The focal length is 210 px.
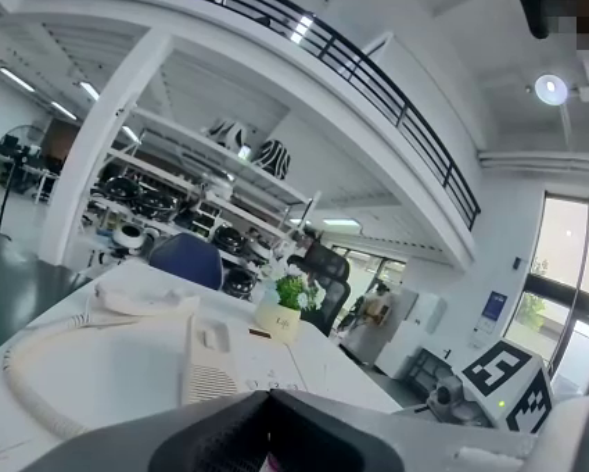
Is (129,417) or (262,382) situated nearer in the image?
(129,417)

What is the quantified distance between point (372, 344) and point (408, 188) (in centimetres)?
282.5

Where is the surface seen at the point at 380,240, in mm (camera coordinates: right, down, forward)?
(2047, 69, 4935)

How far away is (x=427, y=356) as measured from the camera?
2956 millimetres

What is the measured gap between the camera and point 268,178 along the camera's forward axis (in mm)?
1946

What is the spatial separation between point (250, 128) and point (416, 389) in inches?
200.44

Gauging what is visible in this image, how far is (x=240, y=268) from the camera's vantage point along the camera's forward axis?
2.163m

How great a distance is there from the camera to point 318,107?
195.6 cm

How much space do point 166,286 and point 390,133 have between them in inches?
100.22

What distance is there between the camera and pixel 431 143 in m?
2.904

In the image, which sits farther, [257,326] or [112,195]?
[112,195]

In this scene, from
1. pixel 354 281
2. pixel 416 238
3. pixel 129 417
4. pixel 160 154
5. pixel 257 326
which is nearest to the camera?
pixel 129 417

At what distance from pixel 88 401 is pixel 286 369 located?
0.760 feet

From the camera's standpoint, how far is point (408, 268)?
14.037 ft

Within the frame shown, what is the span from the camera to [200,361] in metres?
0.177

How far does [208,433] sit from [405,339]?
404.4 centimetres

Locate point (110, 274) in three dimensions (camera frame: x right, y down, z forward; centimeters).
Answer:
(-40.7, 6.6, 35.7)

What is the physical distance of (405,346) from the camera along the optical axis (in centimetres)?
308.9

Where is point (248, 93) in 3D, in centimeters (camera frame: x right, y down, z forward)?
(-51.8, -180.6, 245.3)

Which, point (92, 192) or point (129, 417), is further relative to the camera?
point (92, 192)

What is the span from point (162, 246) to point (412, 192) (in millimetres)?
2690

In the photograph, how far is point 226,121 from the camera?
1891 millimetres

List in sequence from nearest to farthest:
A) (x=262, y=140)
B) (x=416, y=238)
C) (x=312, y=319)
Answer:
(x=312, y=319) < (x=262, y=140) < (x=416, y=238)
